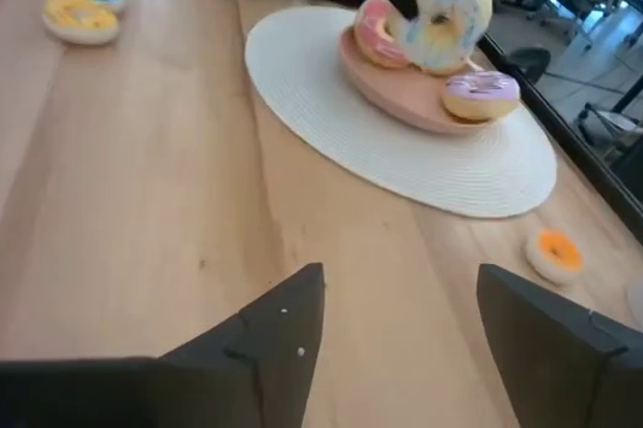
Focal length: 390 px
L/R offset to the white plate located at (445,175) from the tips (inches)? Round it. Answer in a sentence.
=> The side offset from the fingertips to the white plate located at (445,175) works out to 2 inches right.
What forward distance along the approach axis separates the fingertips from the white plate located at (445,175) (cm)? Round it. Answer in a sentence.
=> The forward offset of the white plate located at (445,175) from the gripper's fingertips along the approach axis is 25 centimetres.
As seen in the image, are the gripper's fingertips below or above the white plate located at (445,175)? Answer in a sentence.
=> In the image, the gripper's fingertips are below the white plate located at (445,175).
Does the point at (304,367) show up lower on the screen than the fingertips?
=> Yes.
